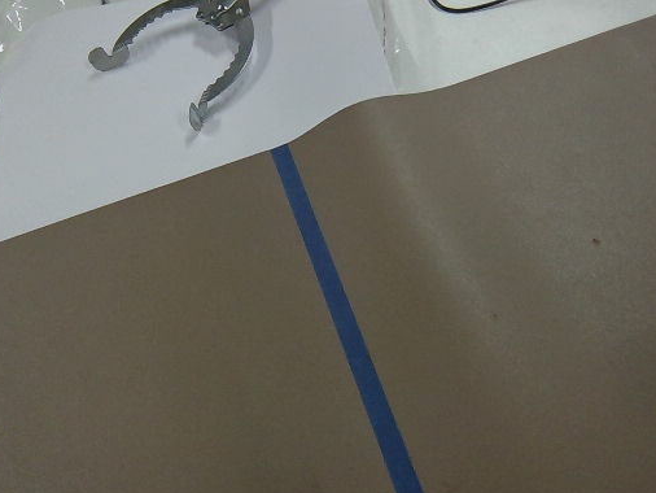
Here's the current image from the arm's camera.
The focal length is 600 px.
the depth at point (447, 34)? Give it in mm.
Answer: 512 mm
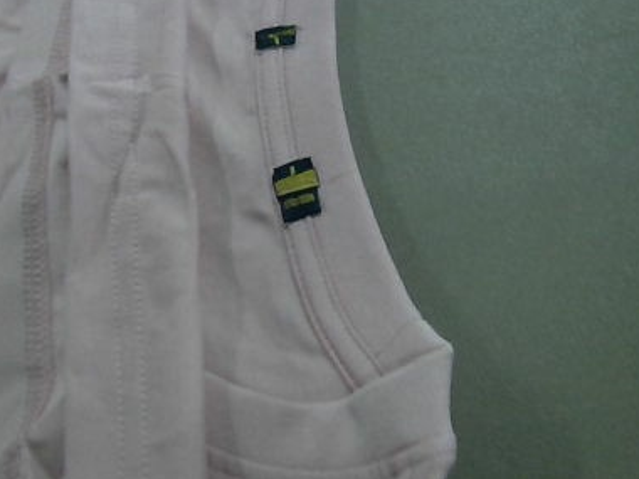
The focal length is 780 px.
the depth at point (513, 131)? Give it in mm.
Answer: 214 mm
